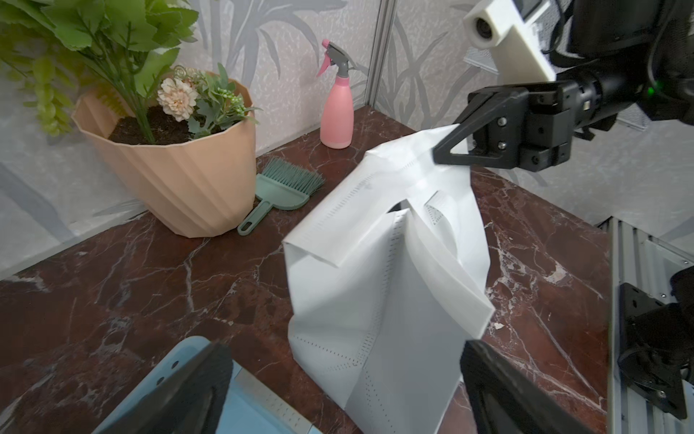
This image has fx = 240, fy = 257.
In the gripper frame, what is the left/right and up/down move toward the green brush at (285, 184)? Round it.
5 inches left, 3 inches down
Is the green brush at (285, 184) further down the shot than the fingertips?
no
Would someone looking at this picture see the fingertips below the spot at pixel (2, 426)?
no
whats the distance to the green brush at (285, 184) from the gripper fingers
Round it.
17 inches
